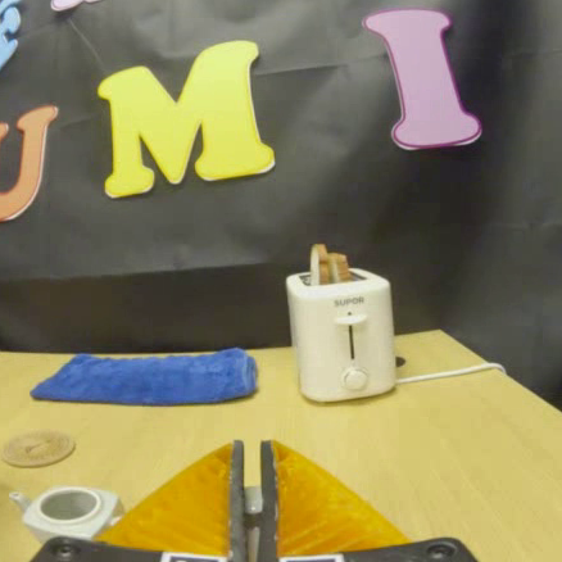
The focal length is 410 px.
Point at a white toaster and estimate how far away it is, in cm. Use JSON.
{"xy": [338, 309], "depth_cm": 47.2}
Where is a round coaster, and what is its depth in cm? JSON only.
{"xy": [41, 448], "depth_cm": 37.1}
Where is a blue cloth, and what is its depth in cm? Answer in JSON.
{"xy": [189, 377], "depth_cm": 58.7}
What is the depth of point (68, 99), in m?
0.826
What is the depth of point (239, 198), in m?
0.734
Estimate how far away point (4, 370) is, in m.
0.682
